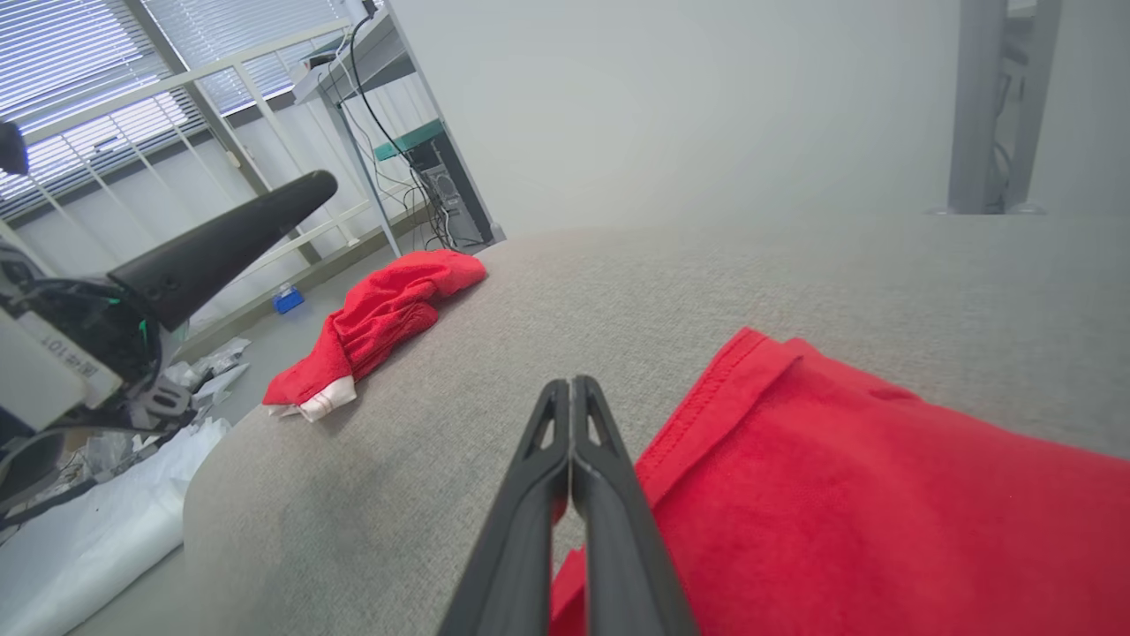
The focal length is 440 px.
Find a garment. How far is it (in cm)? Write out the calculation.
Position in the image: (386, 314)
Opposite edges: (344, 303), (389, 351)
Span in pixels = √((389 - 344)² + (351 - 303)²) = 66 px
Actual span ≈ 5.9 cm
Depth = focal length × actual span / span in pixels = 440 × 5.9 / 66 = 39.3 cm
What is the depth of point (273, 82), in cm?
219.1
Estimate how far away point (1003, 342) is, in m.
0.168
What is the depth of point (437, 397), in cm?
29.8
